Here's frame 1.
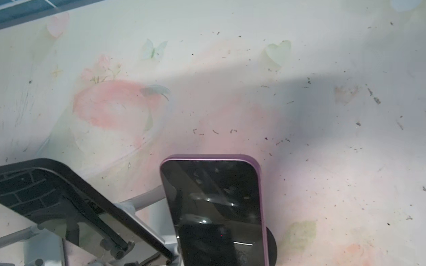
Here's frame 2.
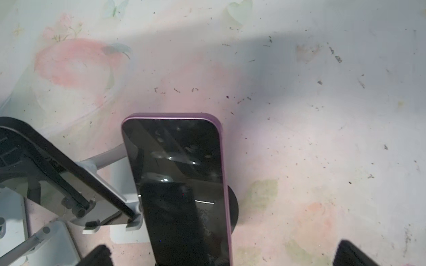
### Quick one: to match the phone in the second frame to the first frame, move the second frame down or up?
down

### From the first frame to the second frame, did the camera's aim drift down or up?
down

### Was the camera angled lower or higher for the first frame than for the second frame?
higher

